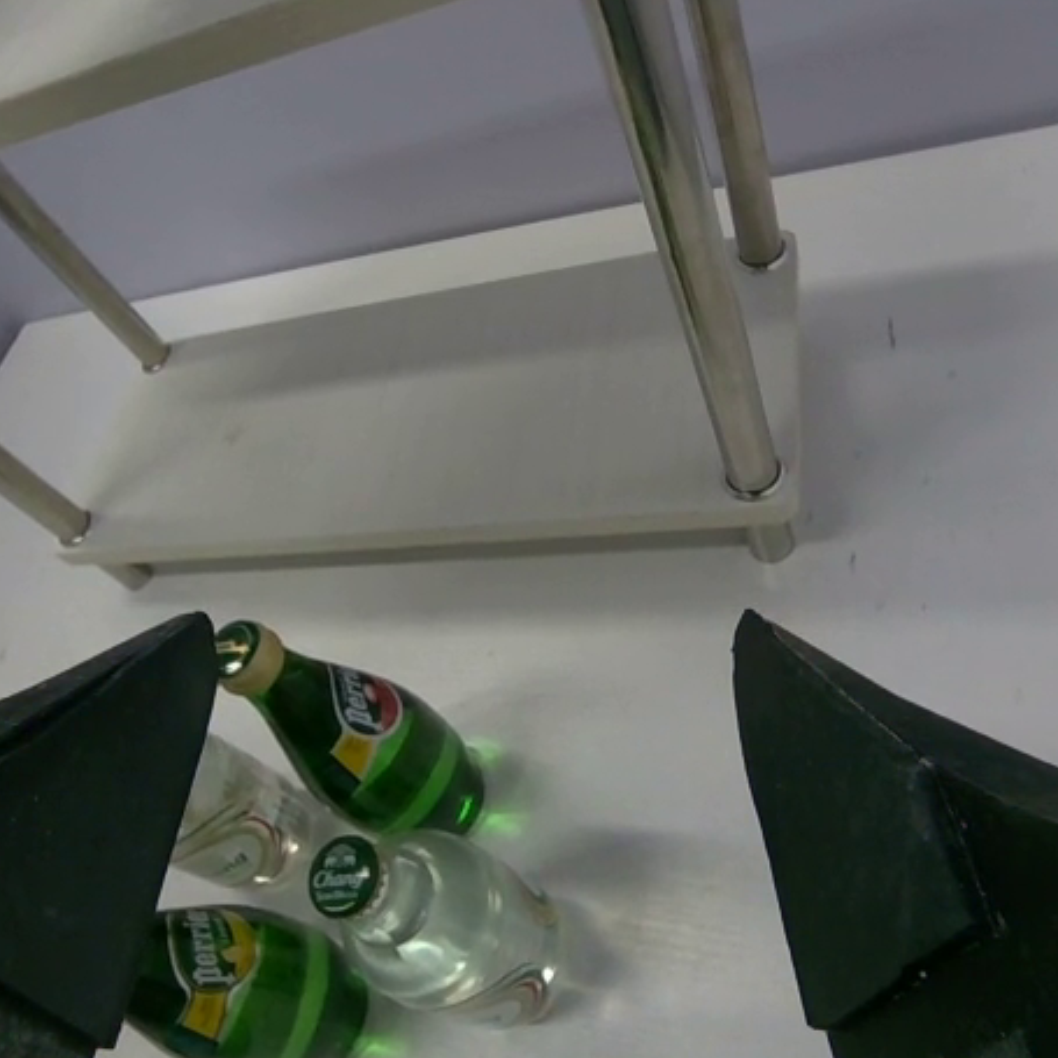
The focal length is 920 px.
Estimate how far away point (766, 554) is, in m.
0.490
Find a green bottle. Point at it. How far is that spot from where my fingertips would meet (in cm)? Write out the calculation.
Where the fingertips would meet: at (469, 639), depth ~ 14.9 cm
Green bottle: at (368, 745), depth ~ 39.7 cm
Ahead = object depth - fingertip depth = 39.7 - 14.9 = 24.8 cm
Right of the fingertips ~ -5.3 cm
Down from the fingertips ~ 7.7 cm
Straight-line distance = sqrt(ahead**2 + right**2 + down**2) = sqrt(24.8**2 + (-5.3)**2 + 7.7**2) = 26.5 cm
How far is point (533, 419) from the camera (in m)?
0.527
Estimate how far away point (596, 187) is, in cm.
69.6
